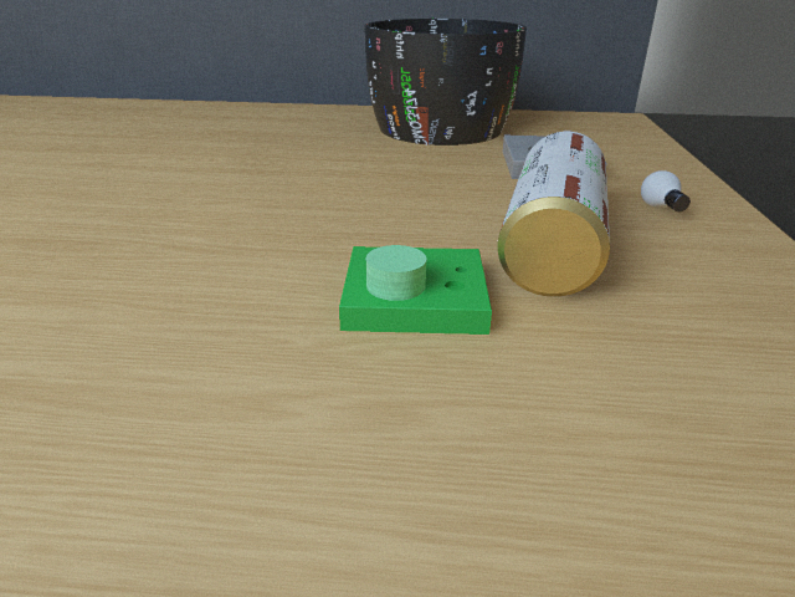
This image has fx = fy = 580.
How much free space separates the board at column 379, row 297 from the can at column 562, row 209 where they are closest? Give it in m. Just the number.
0.009
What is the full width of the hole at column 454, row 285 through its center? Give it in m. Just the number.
0.010
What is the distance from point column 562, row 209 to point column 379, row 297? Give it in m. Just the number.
0.094
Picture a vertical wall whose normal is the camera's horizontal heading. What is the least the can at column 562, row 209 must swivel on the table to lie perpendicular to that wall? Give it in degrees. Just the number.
16
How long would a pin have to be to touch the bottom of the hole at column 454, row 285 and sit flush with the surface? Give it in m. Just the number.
0.003
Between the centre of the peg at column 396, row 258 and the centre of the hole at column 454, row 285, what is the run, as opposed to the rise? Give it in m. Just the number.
0.028
